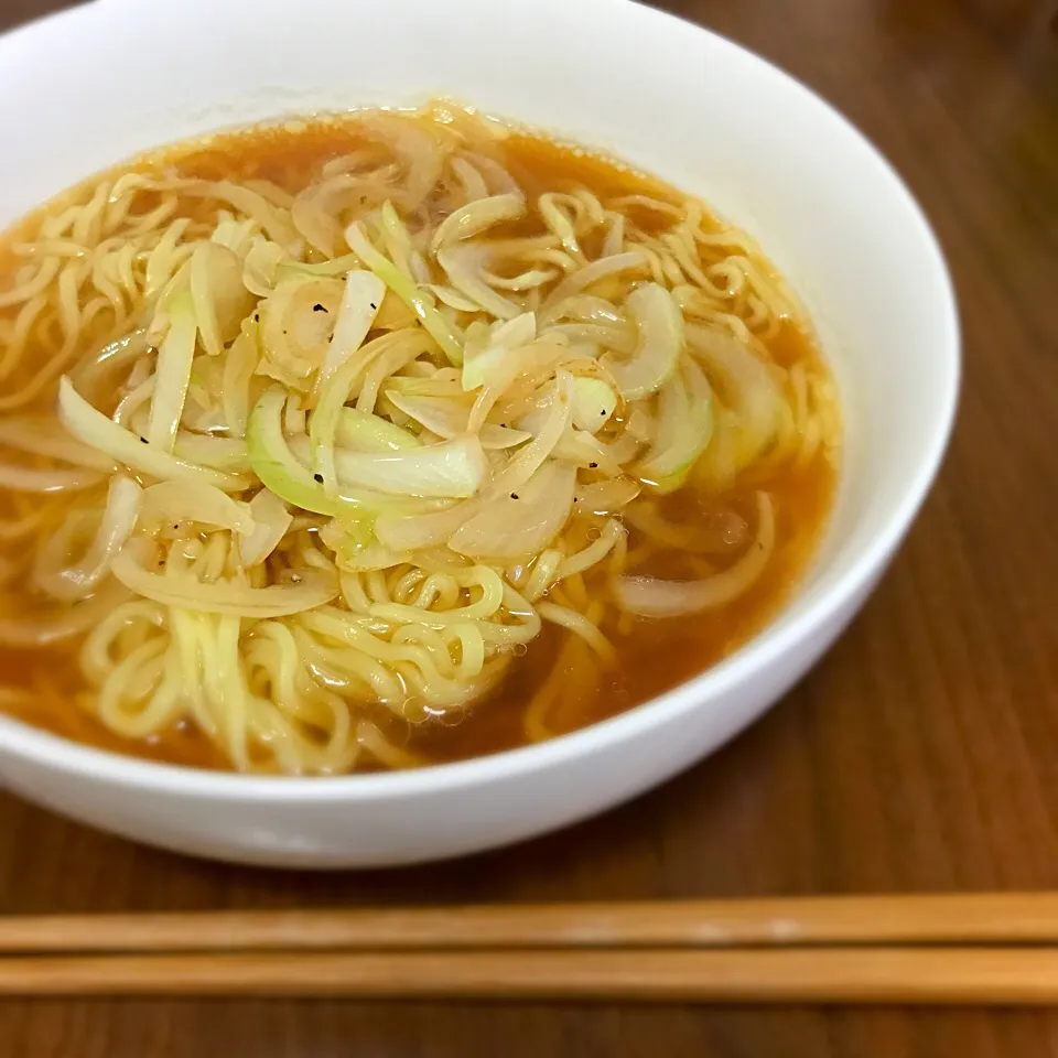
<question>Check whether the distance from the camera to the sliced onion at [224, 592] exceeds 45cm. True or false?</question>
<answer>False.</answer>
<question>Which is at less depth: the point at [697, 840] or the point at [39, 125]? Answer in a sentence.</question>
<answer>Between the point at [697, 840] and the point at [39, 125], the lens is nearest to the point at [697, 840].</answer>
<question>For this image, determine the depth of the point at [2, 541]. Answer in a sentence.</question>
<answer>Along the camera's viewing axis, the point at [2, 541] is 34.2cm out.</answer>
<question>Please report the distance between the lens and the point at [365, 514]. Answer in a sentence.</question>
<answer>The point at [365, 514] lies at roughly 32.3cm from the camera.</answer>
